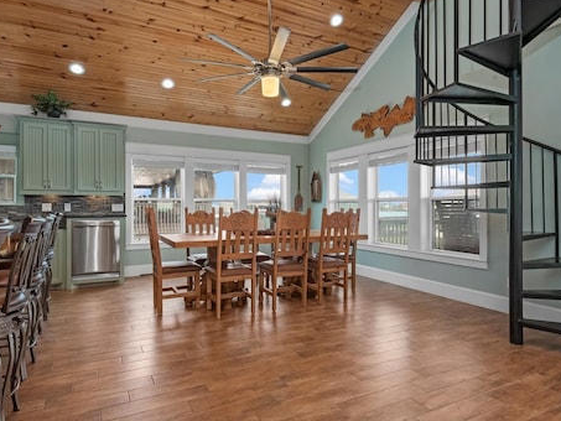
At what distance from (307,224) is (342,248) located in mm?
554

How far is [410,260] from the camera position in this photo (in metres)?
5.08

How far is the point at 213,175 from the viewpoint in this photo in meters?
6.74

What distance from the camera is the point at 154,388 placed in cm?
232

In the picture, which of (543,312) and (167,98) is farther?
(167,98)

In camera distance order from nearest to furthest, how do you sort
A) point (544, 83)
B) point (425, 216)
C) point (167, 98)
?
point (544, 83), point (425, 216), point (167, 98)

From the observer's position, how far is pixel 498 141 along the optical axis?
3841mm

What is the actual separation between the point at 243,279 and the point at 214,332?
742 millimetres

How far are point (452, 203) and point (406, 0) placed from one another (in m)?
2.78

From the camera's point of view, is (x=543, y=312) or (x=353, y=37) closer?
(x=543, y=312)

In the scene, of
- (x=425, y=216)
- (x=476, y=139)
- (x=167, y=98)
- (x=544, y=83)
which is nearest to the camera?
(x=544, y=83)

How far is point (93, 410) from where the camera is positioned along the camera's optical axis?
6.83 ft

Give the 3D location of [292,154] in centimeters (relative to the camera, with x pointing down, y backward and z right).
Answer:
(-112, -737, 25)

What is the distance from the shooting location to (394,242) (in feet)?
18.1

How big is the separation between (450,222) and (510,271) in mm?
1634

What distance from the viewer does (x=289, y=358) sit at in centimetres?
274

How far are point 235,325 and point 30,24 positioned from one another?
404 cm

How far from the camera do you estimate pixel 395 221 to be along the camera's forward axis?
5.50m

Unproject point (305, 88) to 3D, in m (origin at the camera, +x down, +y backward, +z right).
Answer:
(-2.01, -6.10, 0.41)

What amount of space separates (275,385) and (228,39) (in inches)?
169

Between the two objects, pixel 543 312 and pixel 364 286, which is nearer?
pixel 543 312

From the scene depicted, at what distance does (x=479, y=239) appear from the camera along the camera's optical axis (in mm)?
4171

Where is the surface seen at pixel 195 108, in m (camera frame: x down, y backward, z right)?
(-1.67, -6.13, -1.39)
